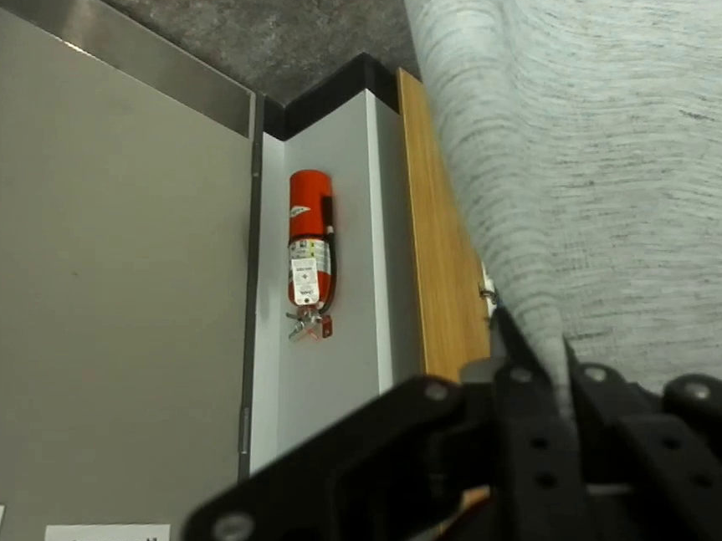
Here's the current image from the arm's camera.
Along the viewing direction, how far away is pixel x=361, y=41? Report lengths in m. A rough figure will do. 2.1
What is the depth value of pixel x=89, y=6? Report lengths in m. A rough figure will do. 1.8
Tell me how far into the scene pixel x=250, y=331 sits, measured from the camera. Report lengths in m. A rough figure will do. 2.0
